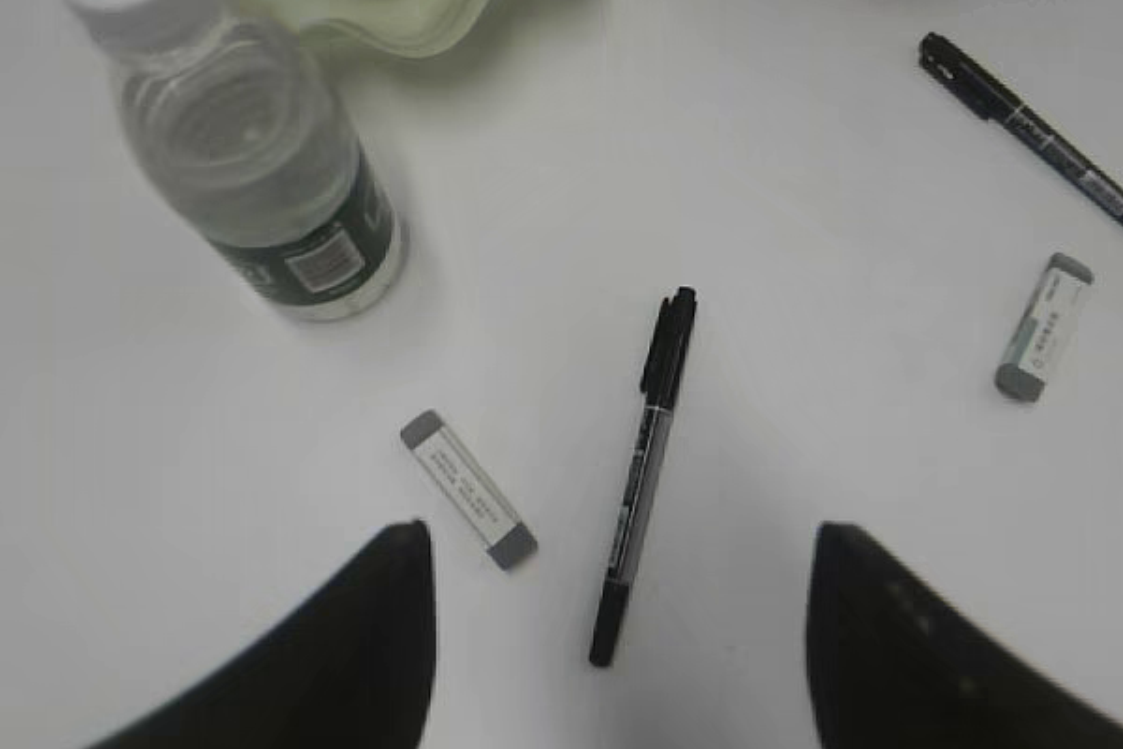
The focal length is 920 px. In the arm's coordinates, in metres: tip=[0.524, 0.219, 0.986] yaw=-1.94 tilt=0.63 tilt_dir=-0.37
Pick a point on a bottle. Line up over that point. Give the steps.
Bottle: pixel (238, 132)
Spot straight below the gripper: (603, 586)
Gap right in the picture ≈ -0.101 m
Gap up in the picture ≈ 0.116 m
Picture right, in the arm's axes = (cos(yaw), sin(yaw)) = (cos(-1.94), sin(-1.94)) = (-0.361, -0.933)
Picture up, in the arm's axes = (-sin(yaw), cos(yaw)) = (0.933, -0.361)
Move = gap right × picture right + gap up × picture up = -0.101 × (-0.361, -0.933) + 0.116 × (0.933, -0.361) = (0.145, 0.052) m
Goal = tip + move = (0.524, 0.219) + (0.145, 0.052) = (0.669, 0.271) m
Length of the move = √(0.145² + 0.052²) = 0.154 m
Already lined up (within 0.02 m)? 0.154 ≥ 0.02, so no
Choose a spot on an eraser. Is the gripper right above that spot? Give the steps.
Eraser: pixel (431, 440)
Spot straight below the gripper: (603, 586)
Gap right in the picture ≈ -0.063 m
Gap up in the picture ≈ 0.050 m
Picture right, in the arm's axes = (cos(yaw), sin(yaw)) = (cos(-1.94), sin(-1.94)) = (-0.361, -0.933)
Picture up, in the arm's axes = (-sin(yaw), cos(yaw)) = (0.933, -0.361)
Move = gap right × picture right + gap up × picture up = -0.063 × (-0.361, -0.933) + 0.050 × (0.933, -0.361) = (0.069, 0.041) m
Goal = tip + move = (0.524, 0.219) + (0.069, 0.041) = (0.593, 0.260) m
Length of the move = √(0.069² + 0.041²) = 0.080 m
Lined up (within 0.02 m)? 0.080 ≥ 0.02, so no
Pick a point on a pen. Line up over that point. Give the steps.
Pen: pixel (676, 321)
Spot straight below the gripper: (603, 586)
Gap right in the picture ≈ 0.026 m
Gap up in the picture ≈ 0.097 m
Picture right, in the arm's axes = (cos(yaw), sin(yaw)) = (cos(-1.94), sin(-1.94)) = (-0.361, -0.933)
Picture up, in the arm's axes = (-sin(yaw), cos(yaw)) = (0.933, -0.361)
Move = gap right × picture right + gap up × picture up = 0.026 × (-0.361, -0.933) + 0.097 × (0.933, -0.361) = (0.081, -0.059) m
Goal = tip + move = (0.524, 0.219) + (0.081, -0.059) = (0.605, 0.160) m
Length of the move = √(0.081² + (-0.059)²) = 0.100 m
Already lined up (within 0.02 m)? 0.100 ≥ 0.02, so no
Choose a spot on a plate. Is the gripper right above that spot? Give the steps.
Plate: pixel (414, 6)
Spot straight below the gripper: (603, 586)
Gap right in the picture ≈ -0.081 m
Gap up in the picture ≈ 0.232 m
Picture right, in the arm's axes = (cos(yaw), sin(yaw)) = (cos(-1.94), sin(-1.94)) = (-0.361, -0.933)
Picture up, in the arm's axes = (-sin(yaw), cos(yaw)) = (0.933, -0.361)
Move = gap right × picture right + gap up × picture up = -0.081 × (-0.361, -0.933) + 0.232 × (0.933, -0.361) = (0.246, -0.008) m
Goal = tip + move = (0.524, 0.219) + (0.246, -0.008) = (0.770, 0.211) m
Length of the move = √(0.246² + (-0.008)²) = 0.246 m
Lined up (within 0.02 m)? 0.246 ≥ 0.02, so no
